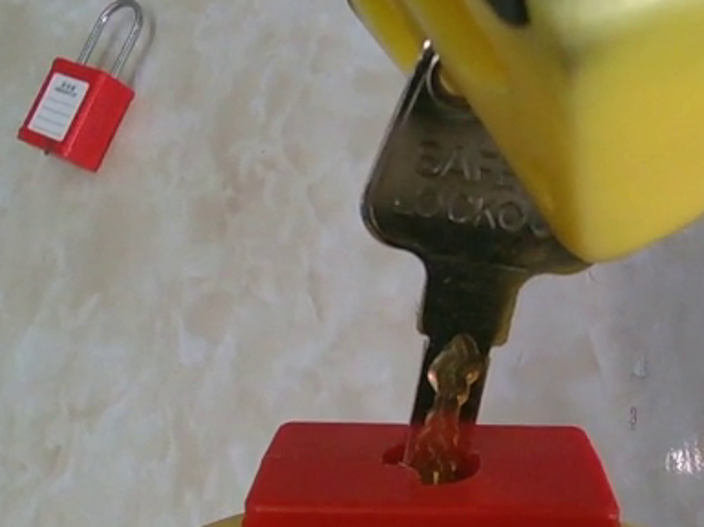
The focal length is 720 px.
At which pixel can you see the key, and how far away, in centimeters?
(454, 220), 7.0 centimeters

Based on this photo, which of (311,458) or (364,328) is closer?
(311,458)

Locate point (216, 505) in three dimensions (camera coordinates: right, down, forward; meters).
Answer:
(-0.052, 0.094, 0.281)

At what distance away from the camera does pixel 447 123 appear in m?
0.071

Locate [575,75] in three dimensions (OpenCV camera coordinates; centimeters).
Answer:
(1.2, -1.0, 3.9)

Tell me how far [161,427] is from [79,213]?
121 mm

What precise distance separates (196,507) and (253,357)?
0.205ft

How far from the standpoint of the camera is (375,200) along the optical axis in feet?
0.231

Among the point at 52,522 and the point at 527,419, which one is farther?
the point at 52,522

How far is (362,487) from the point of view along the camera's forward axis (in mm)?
74

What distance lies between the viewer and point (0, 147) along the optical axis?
40.4cm

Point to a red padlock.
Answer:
(432, 485)

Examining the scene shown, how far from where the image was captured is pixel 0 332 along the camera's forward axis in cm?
36.4

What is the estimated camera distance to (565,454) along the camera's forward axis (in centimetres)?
7.8

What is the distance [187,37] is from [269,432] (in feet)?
0.652

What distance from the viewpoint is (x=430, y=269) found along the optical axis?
73 mm

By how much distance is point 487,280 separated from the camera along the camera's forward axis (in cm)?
7.2

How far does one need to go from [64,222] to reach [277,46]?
0.135 metres

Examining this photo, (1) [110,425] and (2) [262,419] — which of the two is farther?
(1) [110,425]
